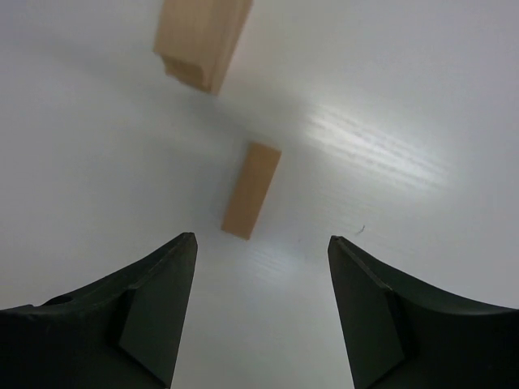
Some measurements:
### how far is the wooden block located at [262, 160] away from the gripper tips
11.5cm.

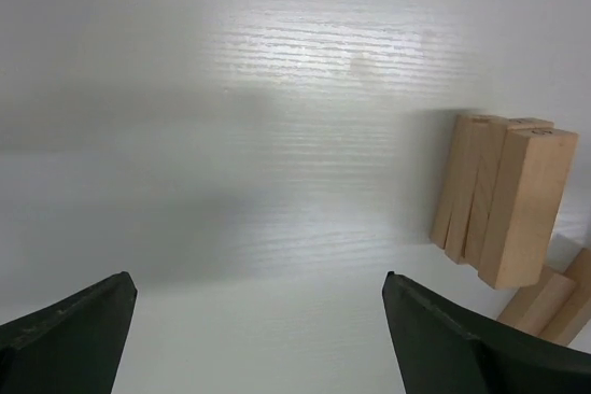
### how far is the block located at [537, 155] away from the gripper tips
13.3cm.

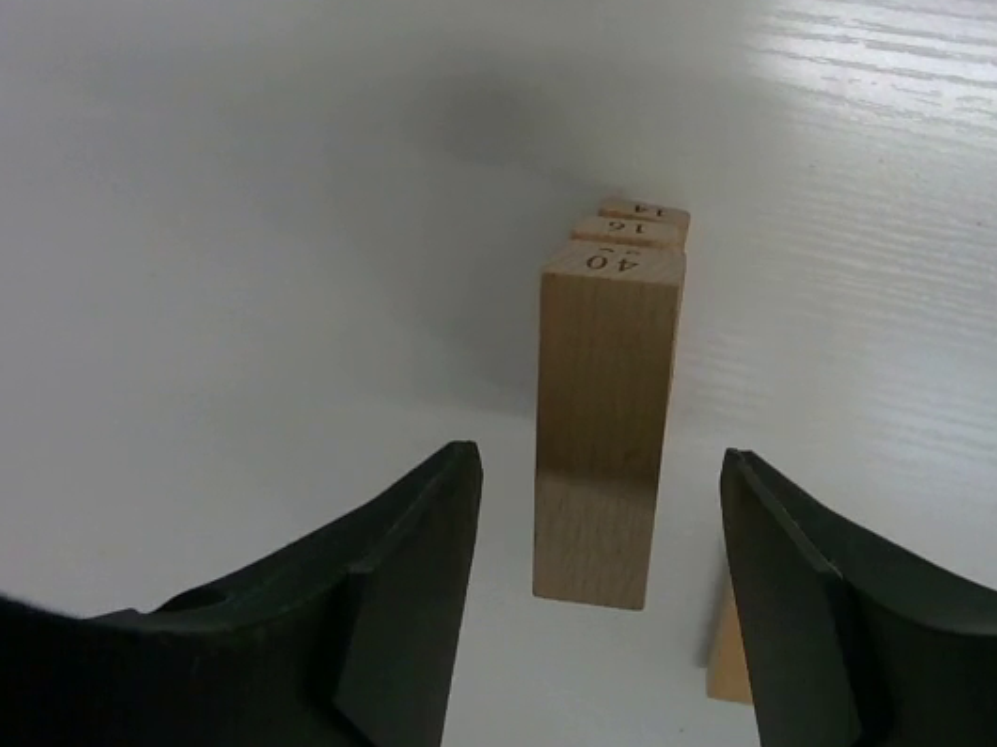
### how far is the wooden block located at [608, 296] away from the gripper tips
3.6cm.

